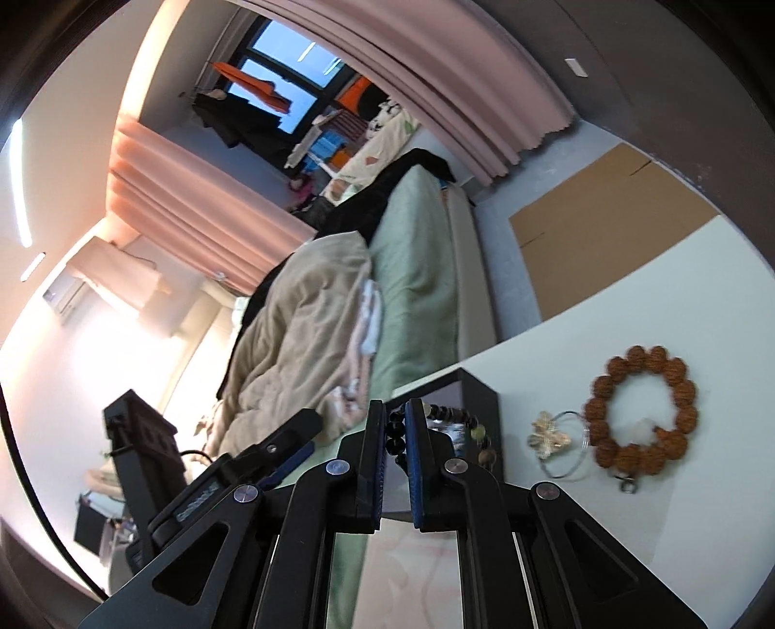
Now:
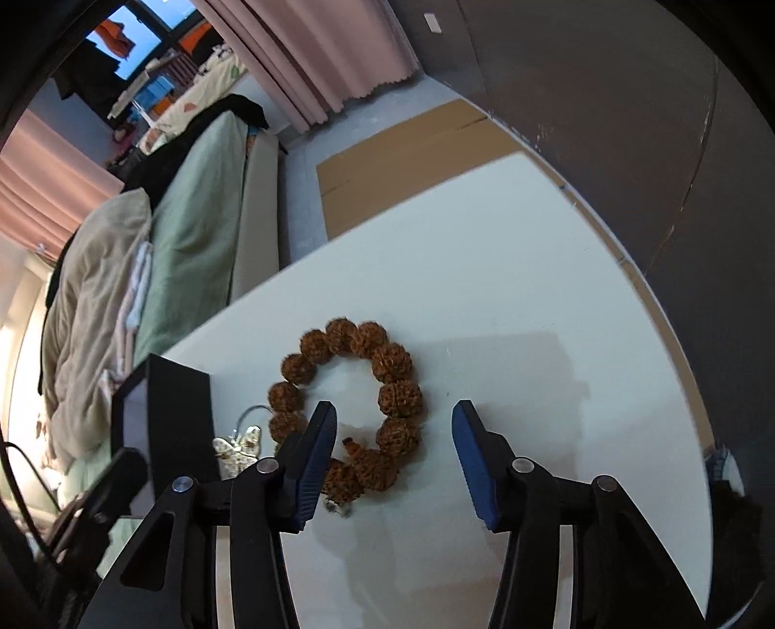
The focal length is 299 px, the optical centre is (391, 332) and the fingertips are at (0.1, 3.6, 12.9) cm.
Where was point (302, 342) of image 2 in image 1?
[609, 366]
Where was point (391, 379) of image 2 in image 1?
[679, 380]
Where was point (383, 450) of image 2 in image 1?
[680, 428]
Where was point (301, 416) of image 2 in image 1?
[607, 420]
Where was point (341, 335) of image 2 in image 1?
[641, 356]
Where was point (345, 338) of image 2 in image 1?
[644, 359]
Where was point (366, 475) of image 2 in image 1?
[674, 445]
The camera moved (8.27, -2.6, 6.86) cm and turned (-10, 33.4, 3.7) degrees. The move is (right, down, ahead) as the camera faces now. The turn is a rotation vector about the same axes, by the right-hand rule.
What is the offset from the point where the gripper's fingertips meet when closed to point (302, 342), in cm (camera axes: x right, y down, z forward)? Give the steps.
In image 1: (609, 366)
Lens distortion: too large to triangulate
Depth ≈ 15.2 cm
Right of the camera ≈ -4.7 cm
Down from the camera ≈ 0.5 cm
Offset = (right, down, depth) - fingertips = (-4.7, 0.5, 15.2) - (0.1, 3.6, 12.9) = (-4.8, -3.1, 2.3) cm
Between the fingers? no
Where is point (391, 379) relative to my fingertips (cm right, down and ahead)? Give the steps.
In image 1: (679, 380)
Lens distortion: too large to triangulate
Depth ≈ 12.6 cm
Right of the camera = (x - centre x) · depth / focal length = (391 - 391) · 12.6 / 299 = 0.0 cm
Down from the camera = (y - centre y) · depth / focal length = (379 - 332) · 12.6 / 299 = 2.0 cm
Offset = (right, down, depth) - fingertips = (0.0, 2.0, 12.6) - (0.1, 3.6, 12.9) = (-0.1, -1.6, -0.3) cm
Between the fingers? maybe
